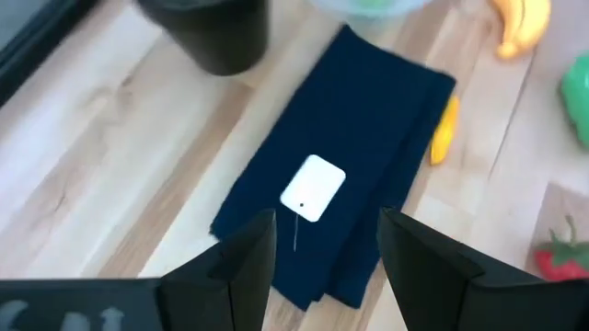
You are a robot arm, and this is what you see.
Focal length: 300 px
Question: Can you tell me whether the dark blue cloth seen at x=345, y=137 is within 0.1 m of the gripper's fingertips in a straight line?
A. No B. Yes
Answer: A.

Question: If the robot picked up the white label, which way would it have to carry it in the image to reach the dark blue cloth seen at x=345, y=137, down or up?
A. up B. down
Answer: A.

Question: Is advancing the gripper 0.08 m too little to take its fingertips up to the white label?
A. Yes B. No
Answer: A.

